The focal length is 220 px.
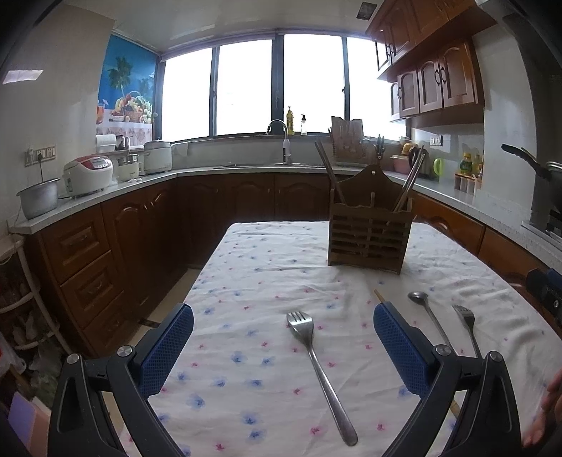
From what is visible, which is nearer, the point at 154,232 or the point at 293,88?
the point at 154,232

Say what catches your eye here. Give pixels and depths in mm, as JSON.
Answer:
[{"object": "wooden utensil holder", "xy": [369, 233], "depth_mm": 387}, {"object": "sink tap", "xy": [287, 151], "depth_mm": 1793}, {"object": "steel fork", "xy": [317, 370], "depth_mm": 202}, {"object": "spoon", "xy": [428, 314], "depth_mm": 267}, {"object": "table", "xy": [266, 274], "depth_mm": 396}]

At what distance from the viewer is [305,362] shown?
0.214 m

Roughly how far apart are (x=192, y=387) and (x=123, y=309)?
1.146 m

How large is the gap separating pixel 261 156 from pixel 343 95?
1.009 meters

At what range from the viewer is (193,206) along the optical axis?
157.4cm

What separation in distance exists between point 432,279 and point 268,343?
1.111ft

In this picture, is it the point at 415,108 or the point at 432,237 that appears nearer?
the point at 432,237

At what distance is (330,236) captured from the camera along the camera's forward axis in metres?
0.414

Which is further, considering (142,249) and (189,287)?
(189,287)

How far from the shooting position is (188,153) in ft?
6.532

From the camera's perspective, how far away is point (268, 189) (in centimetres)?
146.5

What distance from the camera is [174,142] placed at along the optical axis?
6.606 feet

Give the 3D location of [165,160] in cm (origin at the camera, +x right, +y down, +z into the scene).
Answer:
(-105.7, -64.3, 177.2)

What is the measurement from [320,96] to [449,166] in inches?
52.35

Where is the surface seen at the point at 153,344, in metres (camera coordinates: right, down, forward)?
(-0.051, 0.045, 0.068)

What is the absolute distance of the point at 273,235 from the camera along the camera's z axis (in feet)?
1.910

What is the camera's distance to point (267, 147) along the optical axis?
6.247 feet
